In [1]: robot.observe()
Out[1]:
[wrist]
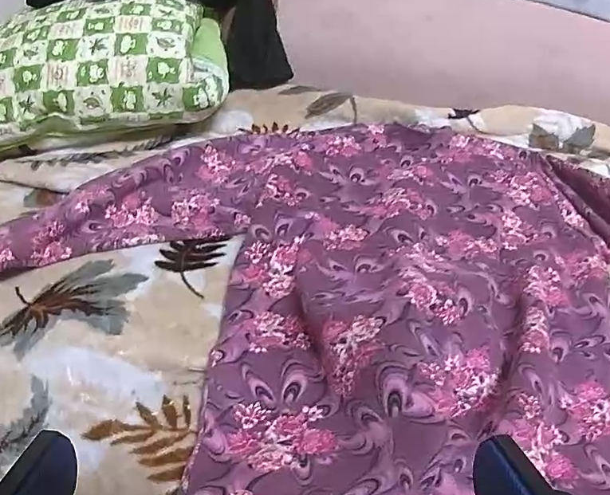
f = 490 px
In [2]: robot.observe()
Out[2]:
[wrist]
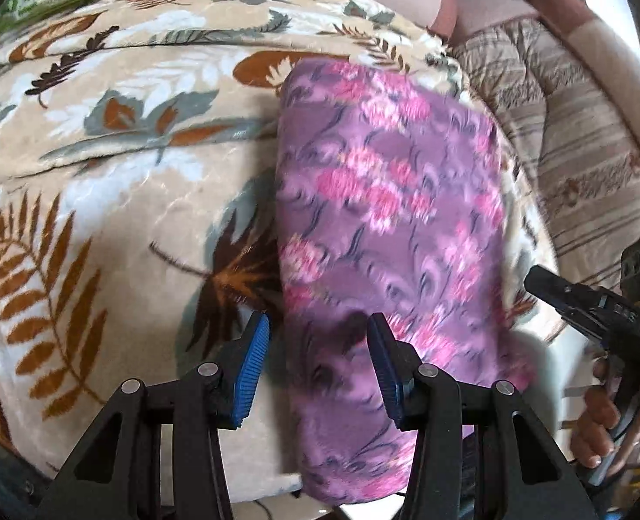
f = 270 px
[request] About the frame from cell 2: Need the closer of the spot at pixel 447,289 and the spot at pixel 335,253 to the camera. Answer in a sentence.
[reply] It's the spot at pixel 335,253.
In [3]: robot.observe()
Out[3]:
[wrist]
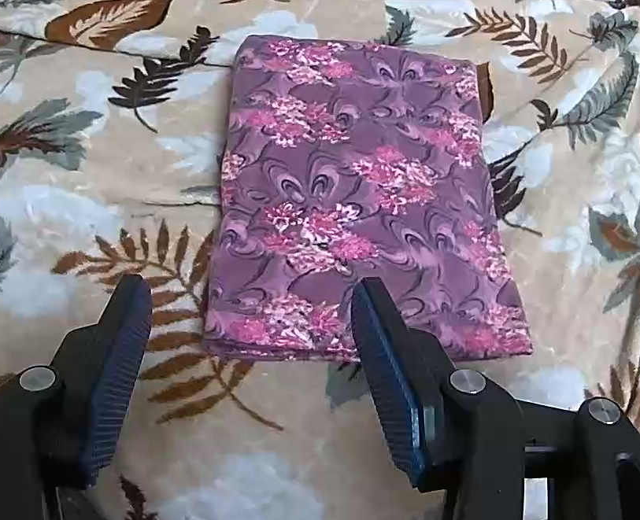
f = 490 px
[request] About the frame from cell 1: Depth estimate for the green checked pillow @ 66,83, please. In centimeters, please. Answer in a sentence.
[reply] Its depth is about 57.6 cm.
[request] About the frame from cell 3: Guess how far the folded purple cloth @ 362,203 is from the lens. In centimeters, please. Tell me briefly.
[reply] Approximately 35.1 cm.
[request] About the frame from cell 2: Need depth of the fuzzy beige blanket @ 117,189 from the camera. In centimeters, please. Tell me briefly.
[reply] 13.6 cm or so.
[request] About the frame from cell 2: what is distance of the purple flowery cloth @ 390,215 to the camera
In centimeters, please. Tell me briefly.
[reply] Close to 14.5 cm.
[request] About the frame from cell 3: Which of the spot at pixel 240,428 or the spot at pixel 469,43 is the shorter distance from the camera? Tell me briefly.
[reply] Closer: the spot at pixel 240,428
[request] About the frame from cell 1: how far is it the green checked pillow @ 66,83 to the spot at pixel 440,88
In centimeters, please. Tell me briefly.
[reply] Best guess: 53.4 cm.
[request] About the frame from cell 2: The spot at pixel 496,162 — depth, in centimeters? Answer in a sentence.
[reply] The depth is 20.3 cm.
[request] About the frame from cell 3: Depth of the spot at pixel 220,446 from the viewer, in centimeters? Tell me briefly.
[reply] 30.0 cm or so.
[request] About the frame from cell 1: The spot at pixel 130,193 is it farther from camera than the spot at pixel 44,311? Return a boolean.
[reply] true
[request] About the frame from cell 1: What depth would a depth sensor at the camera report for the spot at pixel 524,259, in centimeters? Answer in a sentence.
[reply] It's 46.3 cm away.
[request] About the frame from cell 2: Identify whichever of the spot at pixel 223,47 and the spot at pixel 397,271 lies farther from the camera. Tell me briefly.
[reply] Farther: the spot at pixel 223,47
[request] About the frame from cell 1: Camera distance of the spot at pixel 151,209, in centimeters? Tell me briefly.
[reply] Looks like 53.2 cm.
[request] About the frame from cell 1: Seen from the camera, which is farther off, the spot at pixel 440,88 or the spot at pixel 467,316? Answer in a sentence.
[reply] The spot at pixel 440,88 lies farther out.
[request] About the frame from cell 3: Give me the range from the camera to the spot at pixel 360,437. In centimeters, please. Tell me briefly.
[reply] Roughly 31.3 cm from the viewpoint.
